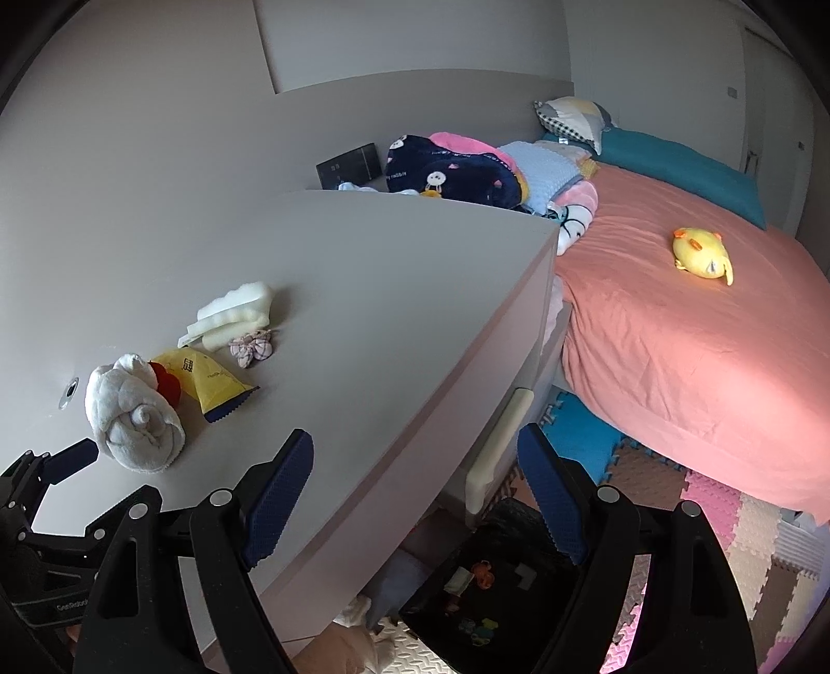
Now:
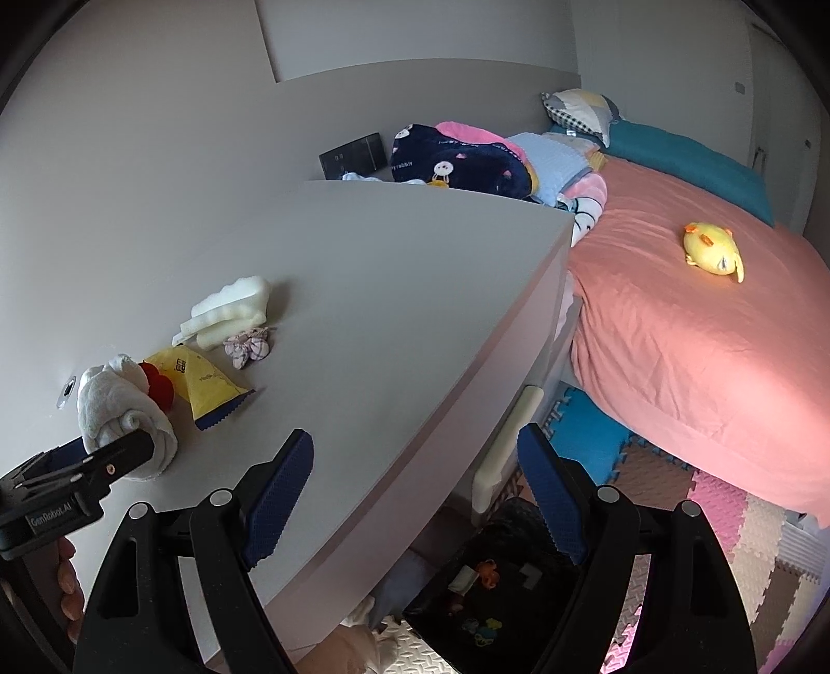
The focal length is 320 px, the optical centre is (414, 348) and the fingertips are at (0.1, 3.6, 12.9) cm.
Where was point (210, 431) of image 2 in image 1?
[218, 424]
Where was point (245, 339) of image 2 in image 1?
[249, 340]
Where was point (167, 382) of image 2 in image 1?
[175, 380]
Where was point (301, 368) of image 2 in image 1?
[302, 367]
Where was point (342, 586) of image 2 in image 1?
[334, 580]
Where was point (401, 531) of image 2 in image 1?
[392, 527]
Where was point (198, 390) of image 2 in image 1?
[206, 386]
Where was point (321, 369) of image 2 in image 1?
[321, 368]
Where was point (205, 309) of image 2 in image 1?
[211, 312]
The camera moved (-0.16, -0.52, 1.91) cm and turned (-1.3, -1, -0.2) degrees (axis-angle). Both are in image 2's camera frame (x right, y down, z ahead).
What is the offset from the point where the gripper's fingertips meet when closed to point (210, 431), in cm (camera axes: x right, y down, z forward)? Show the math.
Match in image 1: (218, 424)
Lens distortion: too large to triangulate
Depth ≈ 18.1 cm
Right of the camera ≈ -14.0 cm
Down from the camera ≈ 5.7 cm
From the fingertips = (right, down, depth) - fingertips = (-14.0, 5.7, 18.1) - (0.1, 3.6, 12.9) = (-14.1, 2.1, 5.2) cm
Is that point where the fingertips would close? no
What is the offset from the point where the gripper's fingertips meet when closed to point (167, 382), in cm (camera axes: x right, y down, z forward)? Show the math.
Match in image 1: (175, 380)
Lens distortion: too large to triangulate
Depth ≈ 19.5 cm
Right of the camera ≈ -19.5 cm
Down from the camera ≈ 2.7 cm
From the fingertips = (right, down, depth) - fingertips = (-19.5, 2.7, 19.5) - (0.1, 3.6, 12.9) = (-19.6, -0.9, 6.6) cm
Is that point where the fingertips would close? no
